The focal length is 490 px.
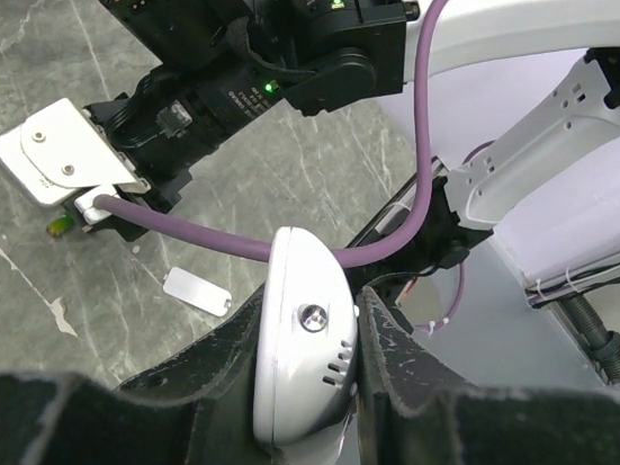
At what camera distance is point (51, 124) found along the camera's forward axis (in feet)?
0.805

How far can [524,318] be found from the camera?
790 millimetres

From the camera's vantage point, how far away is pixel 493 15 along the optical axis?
27.3 cm

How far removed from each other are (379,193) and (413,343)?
60.5cm

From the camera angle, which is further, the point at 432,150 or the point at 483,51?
the point at 432,150

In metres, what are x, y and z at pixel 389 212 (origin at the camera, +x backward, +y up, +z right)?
(-0.686, 0.029, 0.114)

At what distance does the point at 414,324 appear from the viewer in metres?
0.612

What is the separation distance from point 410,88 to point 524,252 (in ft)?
1.150

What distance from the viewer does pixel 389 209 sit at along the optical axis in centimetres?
69.1

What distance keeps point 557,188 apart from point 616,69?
452 millimetres

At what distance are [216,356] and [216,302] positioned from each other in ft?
1.213

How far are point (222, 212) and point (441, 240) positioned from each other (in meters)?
0.235

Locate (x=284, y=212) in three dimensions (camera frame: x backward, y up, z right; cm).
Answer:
(-55.9, 2.3, -2.8)

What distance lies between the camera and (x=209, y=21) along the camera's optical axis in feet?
0.876

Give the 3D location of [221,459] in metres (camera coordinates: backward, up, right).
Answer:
(-0.067, -0.031, -0.012)

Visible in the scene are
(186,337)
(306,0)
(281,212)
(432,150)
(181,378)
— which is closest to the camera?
(181,378)

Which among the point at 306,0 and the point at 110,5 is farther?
the point at 306,0

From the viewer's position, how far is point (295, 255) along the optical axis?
9.9 cm

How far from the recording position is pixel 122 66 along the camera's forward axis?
20.13 inches

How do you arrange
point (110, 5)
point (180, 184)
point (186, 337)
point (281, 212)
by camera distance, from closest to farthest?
point (110, 5), point (180, 184), point (186, 337), point (281, 212)

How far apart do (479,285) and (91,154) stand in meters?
0.628

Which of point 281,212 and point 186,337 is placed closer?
point 186,337

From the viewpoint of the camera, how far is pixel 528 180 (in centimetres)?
44.0
